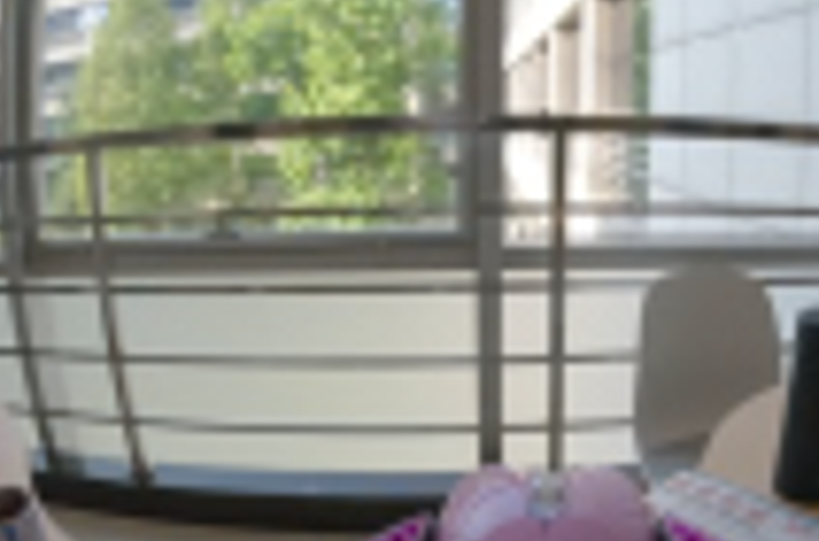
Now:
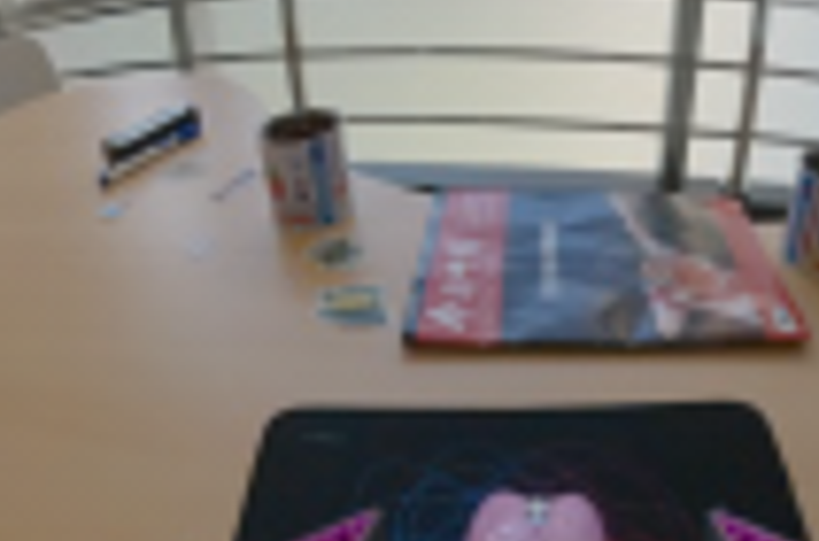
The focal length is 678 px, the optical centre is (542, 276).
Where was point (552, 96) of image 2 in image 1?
[362, 402]
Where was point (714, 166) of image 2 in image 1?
[530, 458]
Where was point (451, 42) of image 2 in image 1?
[261, 351]
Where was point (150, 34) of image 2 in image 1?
out of view
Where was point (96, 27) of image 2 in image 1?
out of view
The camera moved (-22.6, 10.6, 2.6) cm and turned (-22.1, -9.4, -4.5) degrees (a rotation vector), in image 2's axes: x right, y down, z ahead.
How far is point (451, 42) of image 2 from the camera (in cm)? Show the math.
In image 1: (261, 351)
Lens distortion: too large to triangulate
Depth ≈ 180.6 cm
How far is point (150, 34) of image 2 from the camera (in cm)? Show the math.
In image 1: out of view, so can't triangulate
Depth ≈ 183.2 cm
